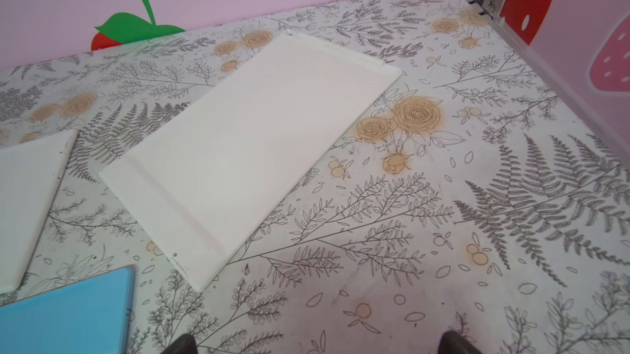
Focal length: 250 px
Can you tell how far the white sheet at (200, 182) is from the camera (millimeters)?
195
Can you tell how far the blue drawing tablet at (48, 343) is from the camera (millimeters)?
150
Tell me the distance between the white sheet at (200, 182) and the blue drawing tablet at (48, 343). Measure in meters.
0.128
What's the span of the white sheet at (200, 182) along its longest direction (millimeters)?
249
